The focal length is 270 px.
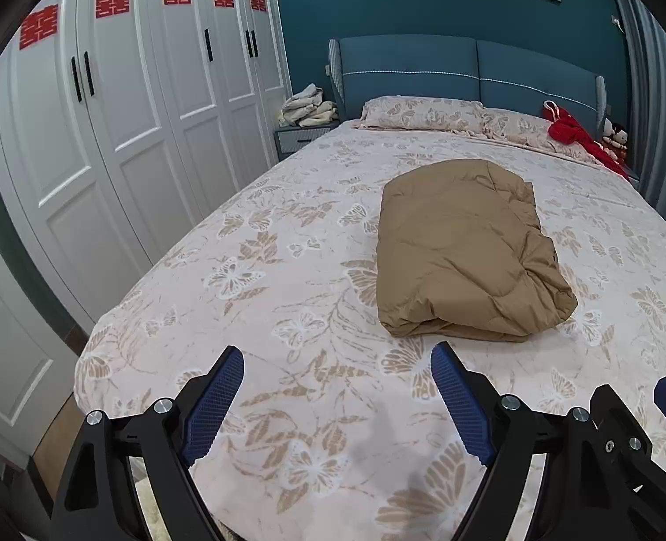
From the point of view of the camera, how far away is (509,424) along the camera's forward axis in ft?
0.193

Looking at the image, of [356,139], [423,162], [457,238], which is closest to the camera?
[457,238]

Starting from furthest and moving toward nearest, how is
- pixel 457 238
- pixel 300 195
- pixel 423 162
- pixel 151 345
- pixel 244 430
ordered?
pixel 423 162 → pixel 300 195 → pixel 151 345 → pixel 457 238 → pixel 244 430

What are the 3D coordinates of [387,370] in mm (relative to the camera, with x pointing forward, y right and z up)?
(311, 66, -121)

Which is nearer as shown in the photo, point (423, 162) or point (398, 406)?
point (398, 406)

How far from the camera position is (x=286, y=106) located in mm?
1711

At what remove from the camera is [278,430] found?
0.263 m

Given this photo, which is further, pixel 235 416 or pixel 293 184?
pixel 293 184

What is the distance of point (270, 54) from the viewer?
1.522 m

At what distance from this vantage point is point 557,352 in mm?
270

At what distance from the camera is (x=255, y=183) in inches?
33.60

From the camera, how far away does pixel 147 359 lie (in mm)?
346

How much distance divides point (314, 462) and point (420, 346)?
193mm

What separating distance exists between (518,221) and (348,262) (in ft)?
0.961

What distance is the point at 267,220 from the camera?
2.095 ft

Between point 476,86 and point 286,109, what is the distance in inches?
51.79

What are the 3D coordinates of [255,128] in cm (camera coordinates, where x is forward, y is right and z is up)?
(162.3, -52.6, 95.6)

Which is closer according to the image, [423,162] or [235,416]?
[235,416]

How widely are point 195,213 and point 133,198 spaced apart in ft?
1.315

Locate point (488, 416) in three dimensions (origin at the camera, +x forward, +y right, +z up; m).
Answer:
(0.065, 0.047, -0.045)

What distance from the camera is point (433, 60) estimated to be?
1255 millimetres

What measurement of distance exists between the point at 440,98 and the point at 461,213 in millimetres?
1350

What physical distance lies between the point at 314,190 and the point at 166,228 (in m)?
0.848
